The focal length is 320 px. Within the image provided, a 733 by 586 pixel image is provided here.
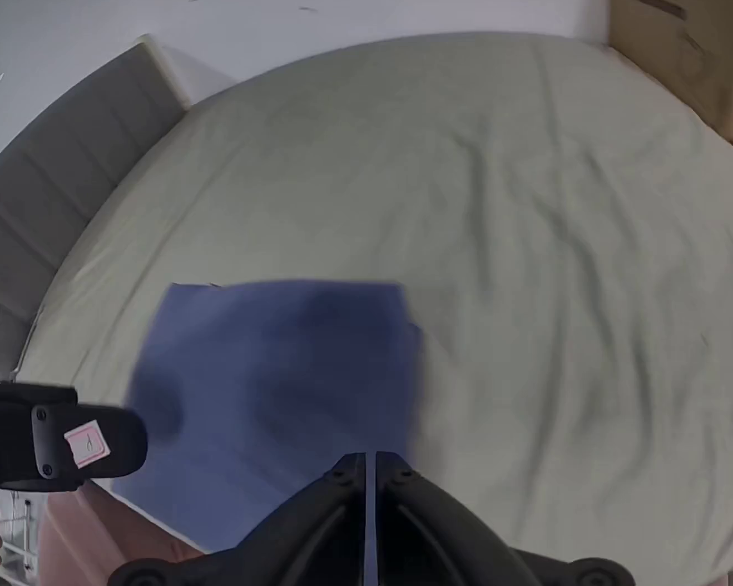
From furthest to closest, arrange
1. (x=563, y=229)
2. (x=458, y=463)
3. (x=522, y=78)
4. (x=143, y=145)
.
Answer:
1. (x=143, y=145)
2. (x=522, y=78)
3. (x=563, y=229)
4. (x=458, y=463)

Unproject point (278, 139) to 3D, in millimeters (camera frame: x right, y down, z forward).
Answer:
(-140, -250, 465)

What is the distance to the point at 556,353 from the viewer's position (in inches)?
7.21

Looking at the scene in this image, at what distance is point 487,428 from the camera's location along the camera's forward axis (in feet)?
0.557

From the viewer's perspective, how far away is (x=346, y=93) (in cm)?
52.3

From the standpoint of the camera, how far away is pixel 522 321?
0.202 meters

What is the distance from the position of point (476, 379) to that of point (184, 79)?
1.403m

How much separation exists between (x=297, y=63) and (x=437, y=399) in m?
1.083

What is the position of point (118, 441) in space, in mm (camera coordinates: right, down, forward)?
(-118, 66, 107)

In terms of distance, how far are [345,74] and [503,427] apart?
0.737 m

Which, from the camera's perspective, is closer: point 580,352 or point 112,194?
point 580,352

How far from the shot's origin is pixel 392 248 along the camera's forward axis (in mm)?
267

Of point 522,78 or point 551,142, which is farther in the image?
point 522,78

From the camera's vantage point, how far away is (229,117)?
0.656 meters

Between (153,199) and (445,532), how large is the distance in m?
0.662

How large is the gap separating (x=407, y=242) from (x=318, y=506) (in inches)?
8.92

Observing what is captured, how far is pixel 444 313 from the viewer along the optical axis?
22.1 cm

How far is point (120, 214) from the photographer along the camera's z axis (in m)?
0.538

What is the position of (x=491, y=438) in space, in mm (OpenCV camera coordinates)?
(76, 86, 166)

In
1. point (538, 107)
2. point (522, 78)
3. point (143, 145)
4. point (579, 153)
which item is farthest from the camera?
point (143, 145)

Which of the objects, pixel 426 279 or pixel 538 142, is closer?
pixel 426 279

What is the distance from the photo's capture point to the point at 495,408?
175mm

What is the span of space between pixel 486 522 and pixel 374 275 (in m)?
0.195
